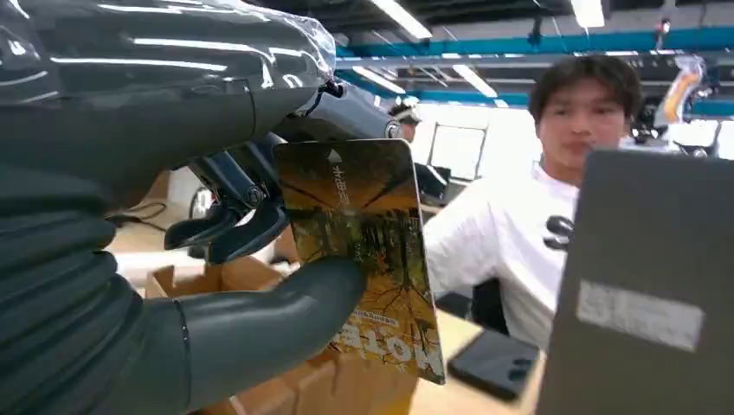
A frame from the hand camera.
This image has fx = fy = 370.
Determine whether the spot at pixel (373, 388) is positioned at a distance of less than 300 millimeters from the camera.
yes

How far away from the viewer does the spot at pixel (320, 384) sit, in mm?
191 millimeters

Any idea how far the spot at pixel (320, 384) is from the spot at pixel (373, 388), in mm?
48 millimeters

